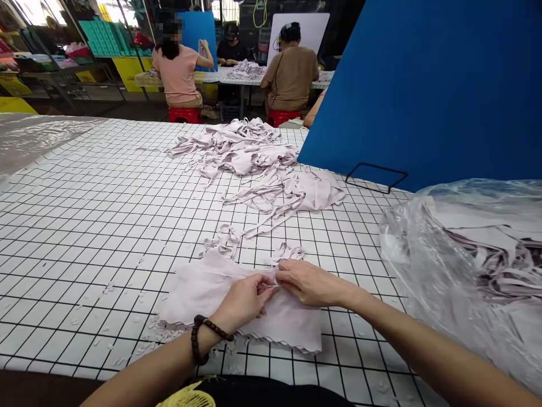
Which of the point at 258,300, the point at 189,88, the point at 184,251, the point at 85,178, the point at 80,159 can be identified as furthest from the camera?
the point at 189,88

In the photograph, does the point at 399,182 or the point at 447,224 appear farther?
the point at 399,182

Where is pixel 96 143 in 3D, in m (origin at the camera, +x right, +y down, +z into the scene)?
(-0.805, -0.369, 0.690)

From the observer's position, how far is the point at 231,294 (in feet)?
1.01

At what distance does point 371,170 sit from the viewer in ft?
2.33

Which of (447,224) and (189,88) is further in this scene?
(189,88)

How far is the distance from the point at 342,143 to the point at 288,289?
578mm

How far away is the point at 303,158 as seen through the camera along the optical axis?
73.8cm

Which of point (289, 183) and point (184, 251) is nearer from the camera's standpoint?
point (184, 251)

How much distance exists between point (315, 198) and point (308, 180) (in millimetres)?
88

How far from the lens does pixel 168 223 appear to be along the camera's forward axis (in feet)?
1.49

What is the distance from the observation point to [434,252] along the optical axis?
407 mm

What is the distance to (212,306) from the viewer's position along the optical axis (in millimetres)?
324

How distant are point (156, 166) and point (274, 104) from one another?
1701mm

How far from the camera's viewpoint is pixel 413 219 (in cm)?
47.1

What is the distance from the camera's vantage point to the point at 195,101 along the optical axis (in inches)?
68.77

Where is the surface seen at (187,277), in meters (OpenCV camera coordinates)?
(-0.180, 0.213, 0.353)

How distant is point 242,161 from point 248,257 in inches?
17.33

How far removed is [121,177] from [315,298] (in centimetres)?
76.2

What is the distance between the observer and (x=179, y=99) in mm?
1646

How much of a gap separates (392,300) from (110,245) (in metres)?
0.67

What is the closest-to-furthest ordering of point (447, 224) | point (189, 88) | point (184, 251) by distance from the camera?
point (184, 251)
point (447, 224)
point (189, 88)

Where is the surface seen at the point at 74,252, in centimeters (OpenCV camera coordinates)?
(-48.1, 16.2, 35.4)
